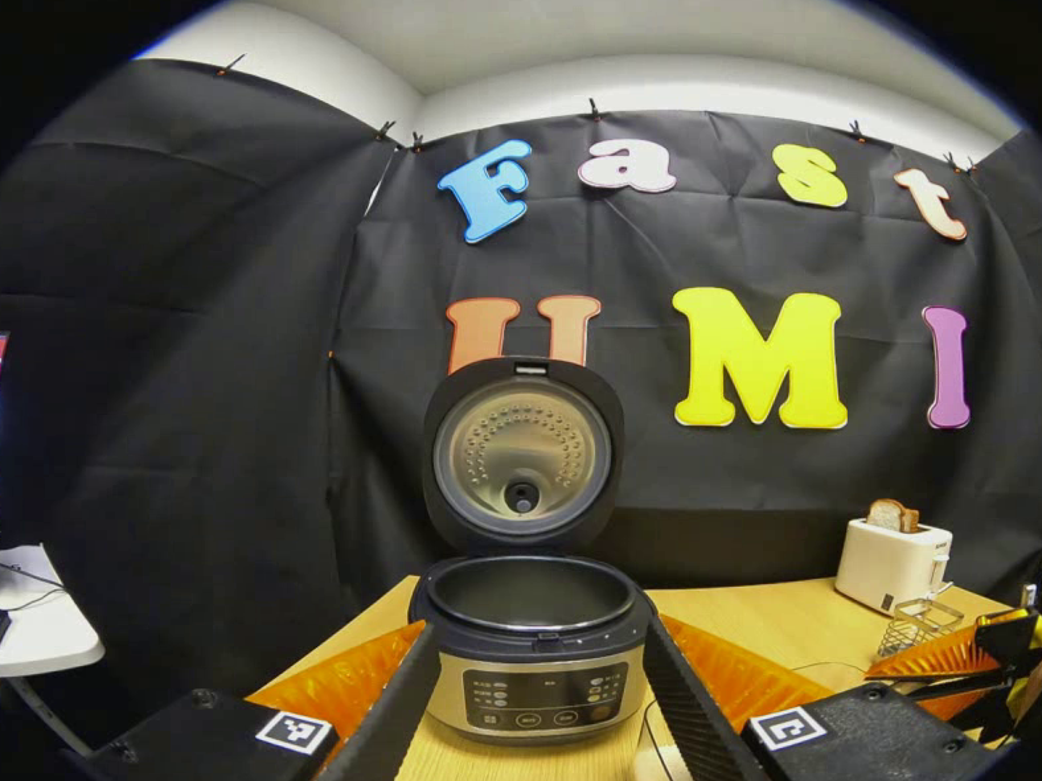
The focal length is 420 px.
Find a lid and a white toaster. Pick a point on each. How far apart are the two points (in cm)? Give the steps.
Lid: pixel (525, 414), depth ≈ 42.2 cm
White toaster: pixel (895, 562), depth ≈ 44.5 cm
Difference in the image plane ≈ 58.7 cm
Depth difference = 44.5 - 42.2 = 2.3 cm
Straight-line distance = √(difference in the image plane² + depth difference²) = √(58.7² + 2.3²) = 58.7 cm
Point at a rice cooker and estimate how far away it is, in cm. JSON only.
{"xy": [507, 638], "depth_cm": 26.0}
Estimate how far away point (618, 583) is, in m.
0.364
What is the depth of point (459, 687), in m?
0.241
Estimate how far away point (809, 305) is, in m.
0.620
